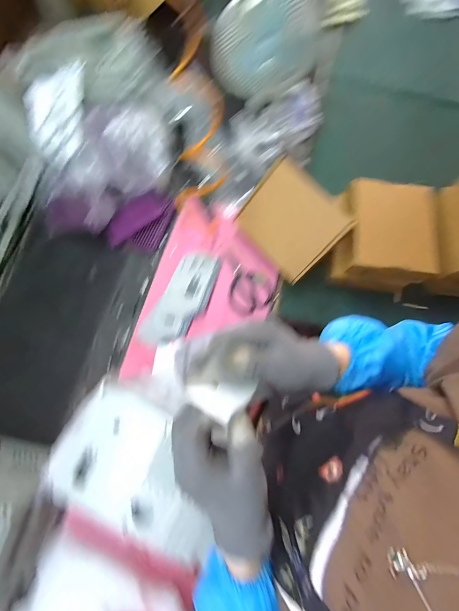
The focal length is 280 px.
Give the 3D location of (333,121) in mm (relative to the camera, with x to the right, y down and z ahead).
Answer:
(430, -764, 1158)

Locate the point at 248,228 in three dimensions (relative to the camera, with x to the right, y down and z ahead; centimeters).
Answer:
(4.5, -18.2, 65.9)

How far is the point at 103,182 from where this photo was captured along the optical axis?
603mm

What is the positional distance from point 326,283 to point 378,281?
0.111m

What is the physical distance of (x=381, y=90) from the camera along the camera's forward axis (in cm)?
94.4

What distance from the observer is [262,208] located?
636 mm

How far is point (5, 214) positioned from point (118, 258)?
0.886 feet

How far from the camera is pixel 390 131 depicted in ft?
3.294

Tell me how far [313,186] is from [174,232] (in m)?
0.340

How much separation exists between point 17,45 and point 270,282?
0.809 m

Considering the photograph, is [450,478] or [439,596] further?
[450,478]

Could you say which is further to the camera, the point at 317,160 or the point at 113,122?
the point at 317,160

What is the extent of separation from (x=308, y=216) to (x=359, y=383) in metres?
0.406

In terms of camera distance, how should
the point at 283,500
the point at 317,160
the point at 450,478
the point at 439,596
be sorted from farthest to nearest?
the point at 317,160 → the point at 283,500 → the point at 450,478 → the point at 439,596

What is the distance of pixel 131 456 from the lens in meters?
0.396

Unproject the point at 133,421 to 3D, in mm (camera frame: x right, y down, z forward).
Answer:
(-141, 171, 412)

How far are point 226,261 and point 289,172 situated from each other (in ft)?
0.782

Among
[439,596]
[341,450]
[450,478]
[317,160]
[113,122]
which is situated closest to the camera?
[439,596]

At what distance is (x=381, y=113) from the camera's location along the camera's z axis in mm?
990

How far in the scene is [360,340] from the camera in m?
0.328

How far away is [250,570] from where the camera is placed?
253 millimetres

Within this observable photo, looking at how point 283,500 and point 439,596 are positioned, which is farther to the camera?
point 283,500

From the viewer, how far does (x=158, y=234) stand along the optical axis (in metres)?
0.707
